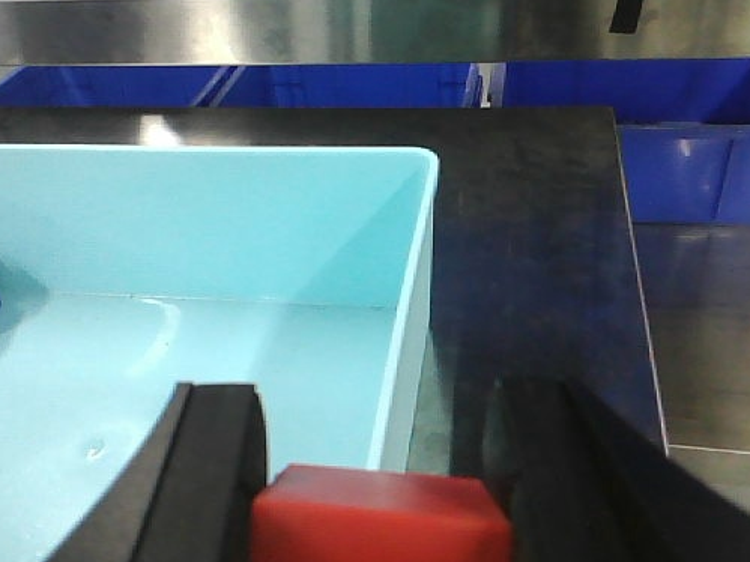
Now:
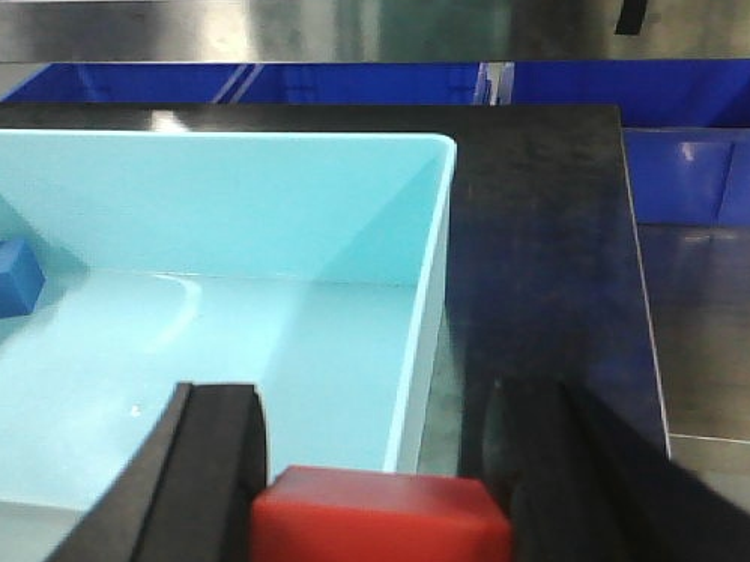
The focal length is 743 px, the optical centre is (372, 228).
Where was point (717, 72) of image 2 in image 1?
[714, 66]
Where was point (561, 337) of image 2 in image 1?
[555, 365]
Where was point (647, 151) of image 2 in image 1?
[642, 148]
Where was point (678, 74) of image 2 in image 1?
[674, 68]
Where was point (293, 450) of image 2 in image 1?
hidden
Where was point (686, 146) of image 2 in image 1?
[683, 143]
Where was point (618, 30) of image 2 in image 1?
[613, 28]
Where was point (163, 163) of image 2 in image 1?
[123, 179]
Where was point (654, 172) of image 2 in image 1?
[650, 170]
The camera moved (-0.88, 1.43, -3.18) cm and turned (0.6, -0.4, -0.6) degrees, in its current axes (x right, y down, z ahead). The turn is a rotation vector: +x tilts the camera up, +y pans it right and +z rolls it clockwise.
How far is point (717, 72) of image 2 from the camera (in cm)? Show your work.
Match in image 1: (714, 66)
Lens distortion: small
With the camera's turn undone = (714, 66) rotated by (-0.6, 0.4, 0.6) degrees = (721, 77)
Disparity in y = 77 − 72 = 5 px, too small to triangulate
Depth ≈ 130.4 cm
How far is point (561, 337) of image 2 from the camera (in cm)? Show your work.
Match in image 1: (555, 365)
Lens distortion: small
With the camera's turn undone = (555, 365) rotated by (-0.6, 0.4, 0.6) degrees = (559, 375)
Disparity in y = 375 − 337 = 38 px
Pixels from centre = 375 − 228 = 147 px
Depth = (focal length × move down − pixels from centre × move ahead) ÷ disparity = (743 × 1.43 − 147 × (-3.18)) ÷ 38 = (1062.49 − (-467.46)) ÷ 38 = 1529.95 ÷ 38 = 40.3 cm
